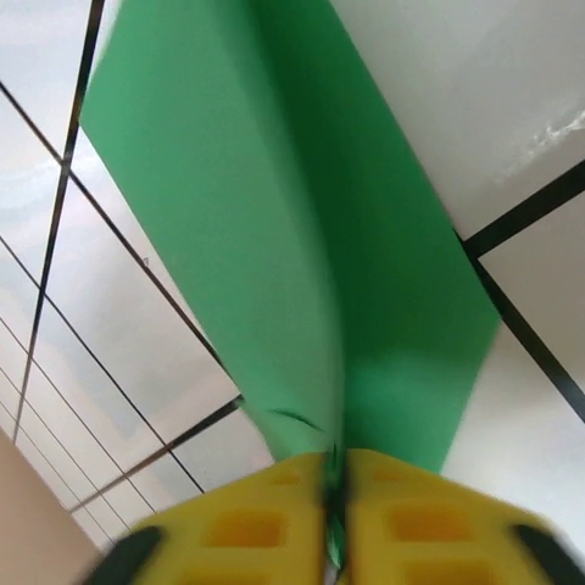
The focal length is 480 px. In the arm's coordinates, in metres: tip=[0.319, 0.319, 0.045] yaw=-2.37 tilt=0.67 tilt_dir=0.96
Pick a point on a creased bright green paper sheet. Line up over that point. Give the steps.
Creased bright green paper sheet: at (237, 118)
Spot straight below the gripper: (406, 393)
Error right in the picture ≈ -0.045 m
Error up in the picture ≈ 0.056 m
Picture right, in the arm's axes = (cos(yaw), sin(yaw)) = (cos(-2.37), sin(-2.37)) = (-0.717, -0.697)
Picture up, in the arm's axes = (-sin(yaw), cos(yaw)) = (0.697, -0.717)
Move = error right · picture right + error up · picture up = -0.045 · (-0.717, -0.697) + 0.056 · (0.697, -0.717) = (0.071, -0.009) m
Target = tip + move = (0.319, 0.319) + (0.071, -0.009) = (0.390, 0.310) m
Length of the move = √(0.071² + (-0.009)²) = 0.072 m
Lined up to begin with (within 0.02 m)? 0.072 ≥ 0.02, so no
